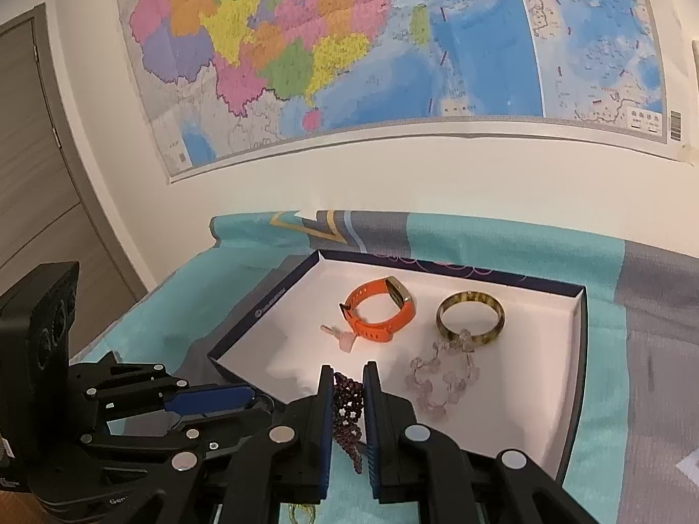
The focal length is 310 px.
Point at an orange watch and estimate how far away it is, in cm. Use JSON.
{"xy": [379, 332], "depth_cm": 26.6}
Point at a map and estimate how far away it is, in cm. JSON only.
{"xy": [257, 47], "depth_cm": 32.0}
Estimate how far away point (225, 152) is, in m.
0.49
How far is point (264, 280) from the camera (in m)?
0.41
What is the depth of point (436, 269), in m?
0.30
